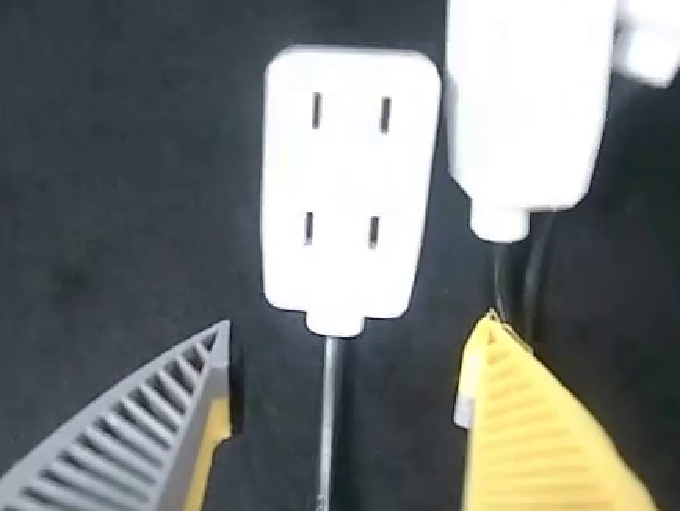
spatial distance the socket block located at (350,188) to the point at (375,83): 0.7 inches
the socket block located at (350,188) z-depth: 4.8 inches
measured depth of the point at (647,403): 6.4 inches
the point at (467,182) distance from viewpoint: 5.1 inches
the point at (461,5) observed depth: 4.8 inches
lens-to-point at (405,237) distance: 5.0 inches
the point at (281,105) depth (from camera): 4.5 inches
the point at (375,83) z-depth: 4.5 inches
